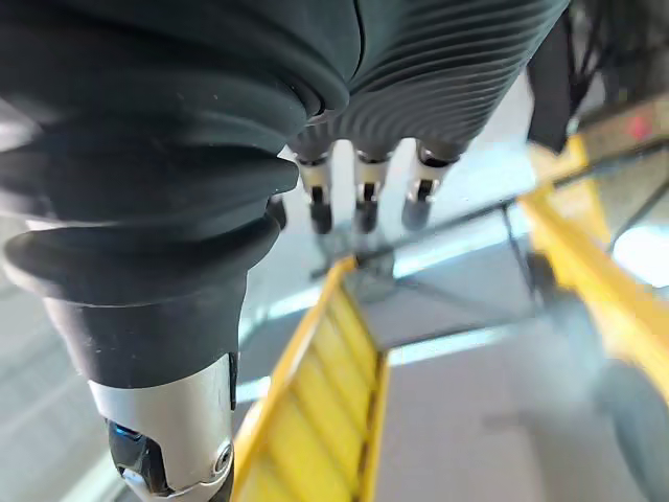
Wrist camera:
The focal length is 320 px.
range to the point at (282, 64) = 4.9 centimeters
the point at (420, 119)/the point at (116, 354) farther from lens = the point at (420, 119)
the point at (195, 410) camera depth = 7.9 centimeters
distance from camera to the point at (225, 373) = 8.2 centimeters
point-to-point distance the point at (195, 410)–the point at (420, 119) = 9.7 centimeters
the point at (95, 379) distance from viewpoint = 6.9 centimeters
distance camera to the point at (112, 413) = 7.4 centimeters
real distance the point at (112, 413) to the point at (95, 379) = 1.1 centimeters
